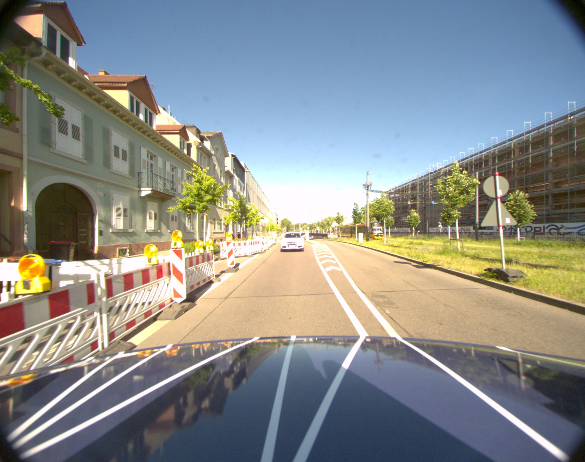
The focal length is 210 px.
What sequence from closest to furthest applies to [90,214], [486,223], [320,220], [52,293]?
[52,293], [486,223], [90,214], [320,220]

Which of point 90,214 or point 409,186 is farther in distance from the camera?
point 409,186

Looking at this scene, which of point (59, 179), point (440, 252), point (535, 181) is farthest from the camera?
point (535, 181)

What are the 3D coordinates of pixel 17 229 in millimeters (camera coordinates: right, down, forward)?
(-9942, -140, 7389)

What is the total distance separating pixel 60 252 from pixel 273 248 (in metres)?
15.5

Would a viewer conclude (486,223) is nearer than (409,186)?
Yes

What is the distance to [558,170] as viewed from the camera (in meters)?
35.6

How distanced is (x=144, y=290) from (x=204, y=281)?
8.61ft

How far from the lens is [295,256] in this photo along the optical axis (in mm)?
14124

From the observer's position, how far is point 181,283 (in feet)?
13.6

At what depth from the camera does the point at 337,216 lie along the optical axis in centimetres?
4251

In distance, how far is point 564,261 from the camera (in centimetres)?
1083

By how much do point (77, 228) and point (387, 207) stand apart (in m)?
23.9

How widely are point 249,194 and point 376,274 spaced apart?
46787 millimetres

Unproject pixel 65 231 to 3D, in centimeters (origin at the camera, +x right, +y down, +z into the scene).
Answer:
(-1020, -10, 917)

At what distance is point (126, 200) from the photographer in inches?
485

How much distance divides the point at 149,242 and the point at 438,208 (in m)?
74.7

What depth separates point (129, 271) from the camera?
439cm

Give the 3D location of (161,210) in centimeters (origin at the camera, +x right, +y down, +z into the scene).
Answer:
(-1010, -171, 1564)

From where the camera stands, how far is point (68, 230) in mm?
9314

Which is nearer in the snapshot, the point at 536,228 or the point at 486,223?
the point at 486,223

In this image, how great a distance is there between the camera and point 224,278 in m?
7.81

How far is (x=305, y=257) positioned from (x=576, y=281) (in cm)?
1050
